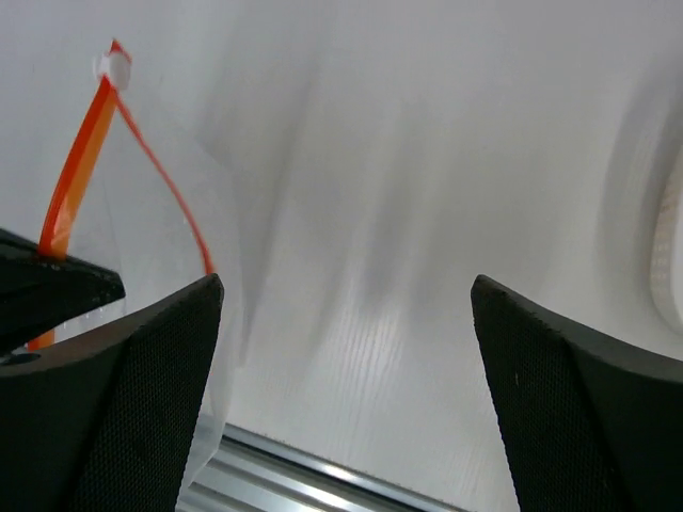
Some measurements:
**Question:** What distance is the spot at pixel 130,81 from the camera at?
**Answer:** That's 450 millimeters.

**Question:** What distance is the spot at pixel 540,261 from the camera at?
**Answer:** That's 369 millimeters.

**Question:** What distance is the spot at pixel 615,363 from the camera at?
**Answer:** That's 71 millimeters.

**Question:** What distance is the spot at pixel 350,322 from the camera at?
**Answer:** That's 395 millimeters.

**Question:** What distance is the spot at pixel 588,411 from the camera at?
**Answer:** That's 76 millimeters.

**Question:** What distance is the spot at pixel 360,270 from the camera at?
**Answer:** That's 397 millimeters.

